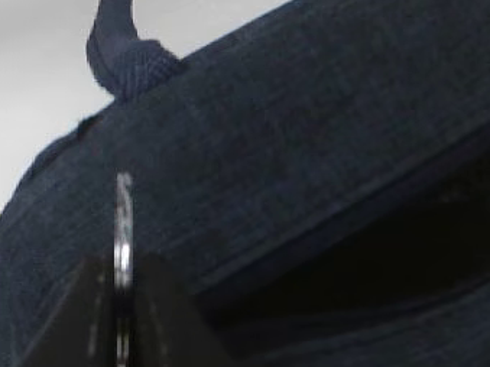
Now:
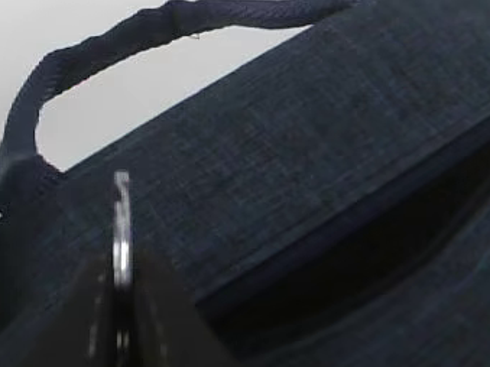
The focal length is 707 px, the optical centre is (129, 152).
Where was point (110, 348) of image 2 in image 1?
on the gripper
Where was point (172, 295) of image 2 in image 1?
on the gripper
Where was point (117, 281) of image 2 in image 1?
on the gripper
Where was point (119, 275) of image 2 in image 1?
on the gripper
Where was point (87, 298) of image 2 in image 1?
on the gripper
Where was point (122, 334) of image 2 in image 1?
on the gripper
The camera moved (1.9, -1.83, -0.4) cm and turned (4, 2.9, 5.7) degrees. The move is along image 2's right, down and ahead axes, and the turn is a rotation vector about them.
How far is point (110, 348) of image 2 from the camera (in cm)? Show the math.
In image 1: it moves with the camera, so can't triangulate
Depth by eye ≈ 9.0 cm
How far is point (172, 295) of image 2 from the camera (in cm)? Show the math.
In image 1: it moves with the camera, so can't triangulate
Depth by eye ≈ 10.0 cm
